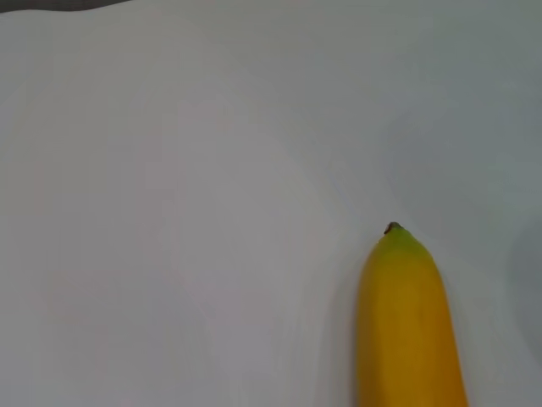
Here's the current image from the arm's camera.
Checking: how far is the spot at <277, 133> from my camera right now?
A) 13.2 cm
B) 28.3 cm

B) 28.3 cm

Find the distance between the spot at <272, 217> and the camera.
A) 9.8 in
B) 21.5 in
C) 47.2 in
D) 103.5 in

A) 9.8 in

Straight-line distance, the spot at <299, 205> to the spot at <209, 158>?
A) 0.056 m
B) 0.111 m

A) 0.056 m

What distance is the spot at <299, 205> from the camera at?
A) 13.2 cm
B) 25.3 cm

B) 25.3 cm

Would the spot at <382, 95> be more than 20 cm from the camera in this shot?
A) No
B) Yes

B) Yes

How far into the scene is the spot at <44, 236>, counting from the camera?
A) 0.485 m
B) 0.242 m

B) 0.242 m

